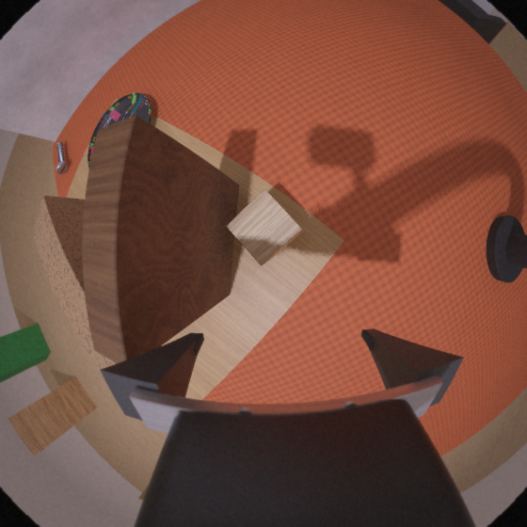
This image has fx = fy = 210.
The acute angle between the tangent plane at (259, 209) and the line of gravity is 90°.
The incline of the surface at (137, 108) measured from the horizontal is 1°.
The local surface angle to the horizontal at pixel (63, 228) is 90°.
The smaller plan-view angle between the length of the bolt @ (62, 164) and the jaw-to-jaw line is 57°.
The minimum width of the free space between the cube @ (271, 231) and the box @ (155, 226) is 7 millimeters.
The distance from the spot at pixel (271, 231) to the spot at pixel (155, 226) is 98 millimeters.
